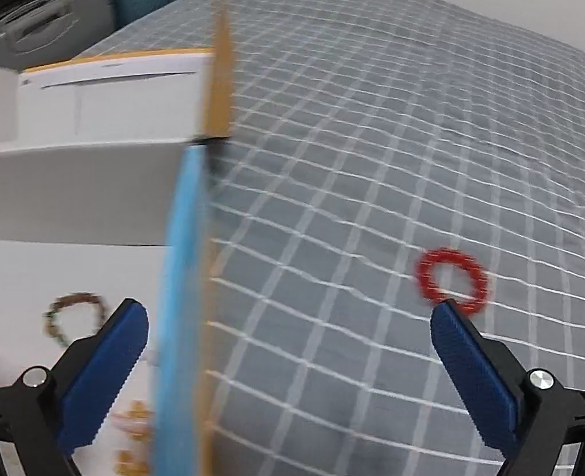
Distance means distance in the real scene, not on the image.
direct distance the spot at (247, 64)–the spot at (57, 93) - 13.1 in
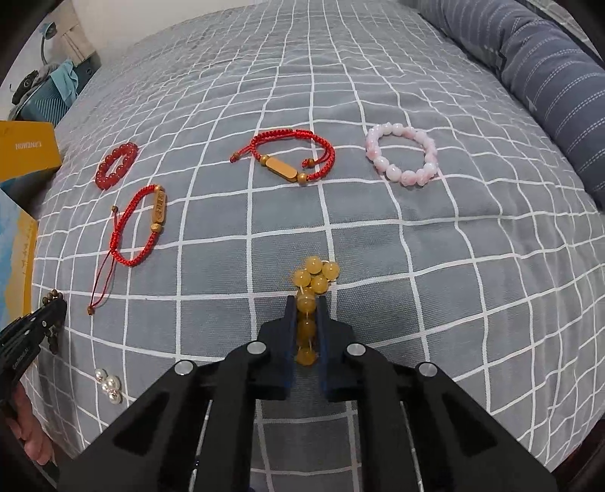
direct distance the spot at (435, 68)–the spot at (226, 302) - 19.0 in
